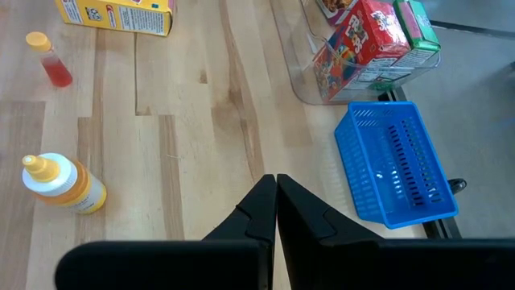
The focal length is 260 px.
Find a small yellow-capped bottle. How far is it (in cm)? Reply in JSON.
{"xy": [63, 184], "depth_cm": 17.7}
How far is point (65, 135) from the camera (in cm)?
27.1
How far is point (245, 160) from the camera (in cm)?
32.0
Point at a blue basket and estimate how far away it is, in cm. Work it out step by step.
Pixel: (403, 197)
Opposite edges: (347, 175), (433, 150)
Size in pixels = sqrt((433 - 347)^2 + (175 - 150)^2) = 90 px
Real size: about 11.6 cm
Depth = focal length * real size / size in pixels = 260 * 11.6 / 90 = 33.5 cm
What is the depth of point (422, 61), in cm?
32.3
